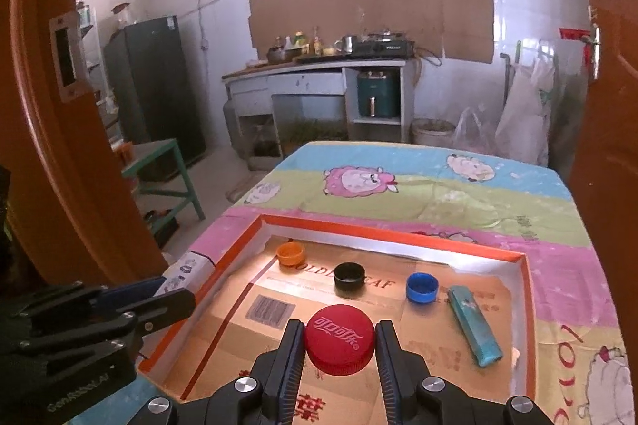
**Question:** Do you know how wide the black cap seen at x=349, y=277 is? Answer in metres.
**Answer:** 0.03 metres wide.

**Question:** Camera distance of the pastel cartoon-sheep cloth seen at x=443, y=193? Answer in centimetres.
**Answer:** That's 40 centimetres.

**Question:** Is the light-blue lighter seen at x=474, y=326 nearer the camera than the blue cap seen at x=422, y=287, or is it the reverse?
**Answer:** The light-blue lighter is nearer.

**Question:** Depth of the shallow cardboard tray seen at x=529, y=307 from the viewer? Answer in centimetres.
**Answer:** The depth is 21 centimetres.

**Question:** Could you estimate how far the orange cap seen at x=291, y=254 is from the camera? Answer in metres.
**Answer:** The orange cap seen at x=291, y=254 sits about 0.31 metres away.

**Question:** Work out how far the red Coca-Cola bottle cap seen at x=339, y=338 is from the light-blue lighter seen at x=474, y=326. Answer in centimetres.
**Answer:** Estimated: 15 centimetres.

